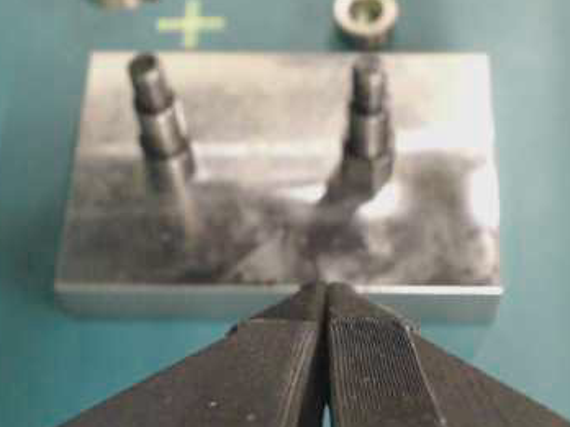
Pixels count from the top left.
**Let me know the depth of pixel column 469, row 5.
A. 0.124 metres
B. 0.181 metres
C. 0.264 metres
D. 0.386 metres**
D

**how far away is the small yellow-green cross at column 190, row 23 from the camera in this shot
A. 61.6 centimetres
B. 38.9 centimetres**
B

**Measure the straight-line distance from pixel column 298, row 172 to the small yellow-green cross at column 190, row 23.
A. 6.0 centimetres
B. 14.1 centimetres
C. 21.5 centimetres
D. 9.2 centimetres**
D

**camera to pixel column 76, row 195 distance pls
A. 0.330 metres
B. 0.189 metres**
A

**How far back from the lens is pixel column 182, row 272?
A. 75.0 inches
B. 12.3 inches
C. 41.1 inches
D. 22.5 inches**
B

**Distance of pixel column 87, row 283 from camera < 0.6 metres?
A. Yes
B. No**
A

